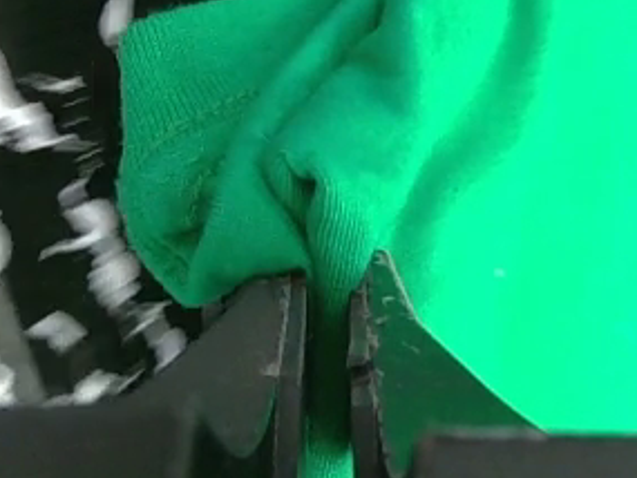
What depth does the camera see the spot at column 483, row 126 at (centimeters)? ~16.3 centimetres
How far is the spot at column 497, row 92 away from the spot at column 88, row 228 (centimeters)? ~11.0 centimetres
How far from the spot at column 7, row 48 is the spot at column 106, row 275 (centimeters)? ~6.2 centimetres
